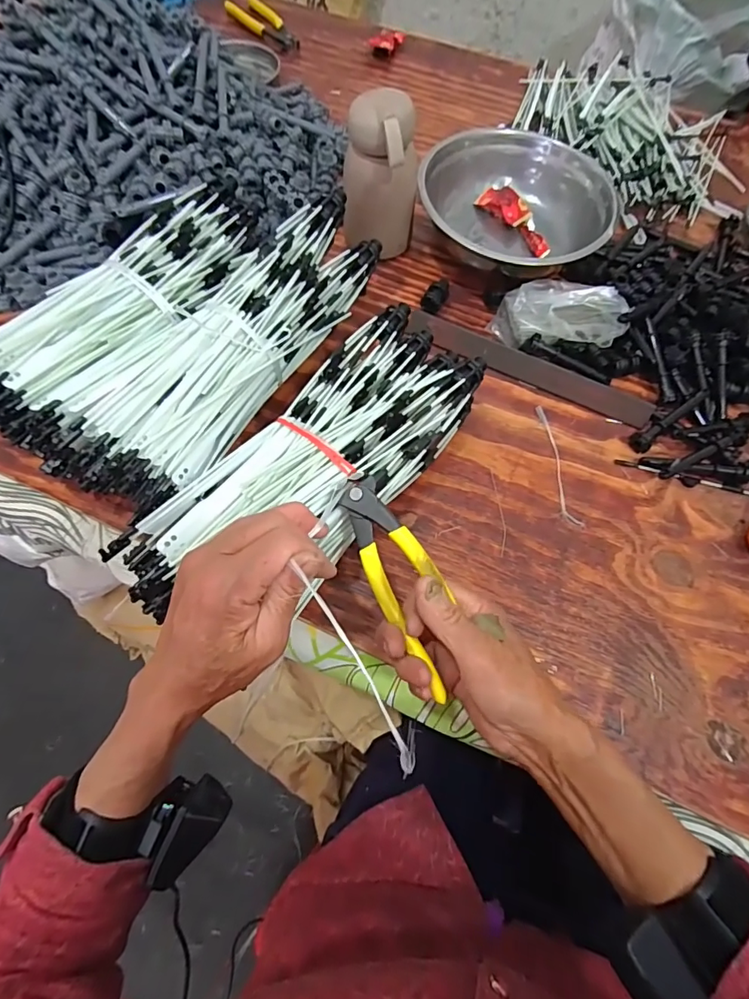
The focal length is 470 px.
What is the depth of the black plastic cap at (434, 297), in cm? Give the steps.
Edge pixels: (446, 279), (426, 312)
True size ≈ 4.3 cm
Size in the image = √((446 - 426)² + (312 - 279)²) = 39 px
Depth = focal length · true size / size in the image = 470 · 4.3 / 39 = 51.8 cm
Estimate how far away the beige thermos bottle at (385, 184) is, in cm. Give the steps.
Edge pixels: (382, 87), (382, 259)
True size ≈ 18.2 cm
Size in the image = 259 - 87 = 172 px
Depth = focal length · true size / size in the image = 470 · 18.2 / 172 = 49.7 cm
